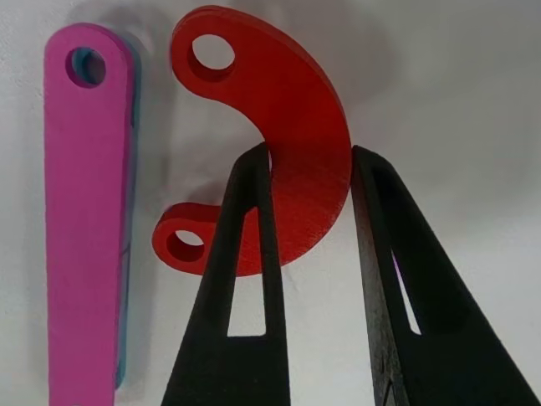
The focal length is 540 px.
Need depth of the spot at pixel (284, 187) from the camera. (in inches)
approximately 5 inches

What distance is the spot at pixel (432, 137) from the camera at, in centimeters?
approximately 14 centimeters

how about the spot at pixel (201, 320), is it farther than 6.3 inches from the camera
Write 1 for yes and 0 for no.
0

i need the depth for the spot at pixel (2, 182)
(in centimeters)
approximately 15 centimeters

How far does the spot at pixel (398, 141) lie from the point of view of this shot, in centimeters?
approximately 14 centimeters

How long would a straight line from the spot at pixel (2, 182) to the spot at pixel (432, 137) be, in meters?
approximately 0.12 meters

